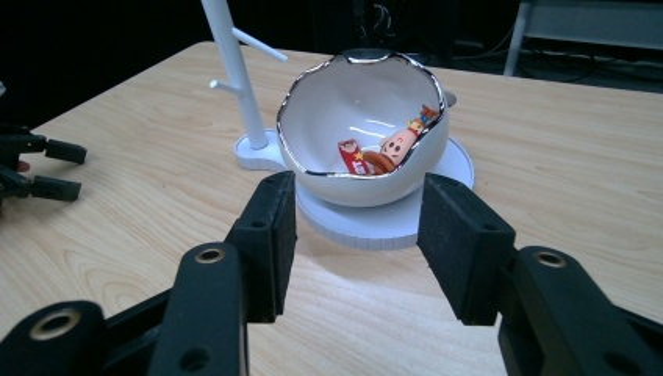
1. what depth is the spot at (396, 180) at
Measured from the camera, the spot at (396, 180) is 9.3 in away.
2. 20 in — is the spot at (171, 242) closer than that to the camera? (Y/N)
Y.
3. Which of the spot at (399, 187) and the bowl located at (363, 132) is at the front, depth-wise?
Of the spot at (399, 187) and the bowl located at (363, 132), the camera is closer to the spot at (399, 187).
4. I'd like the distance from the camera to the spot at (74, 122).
The spot at (74, 122) lies at roughly 20.7 in from the camera.
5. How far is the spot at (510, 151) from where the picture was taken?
Relative to the camera, the spot at (510, 151) sits at a depth of 13.3 in.
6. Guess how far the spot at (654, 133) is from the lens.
The range from the camera to the spot at (654, 133) is 12.9 in.
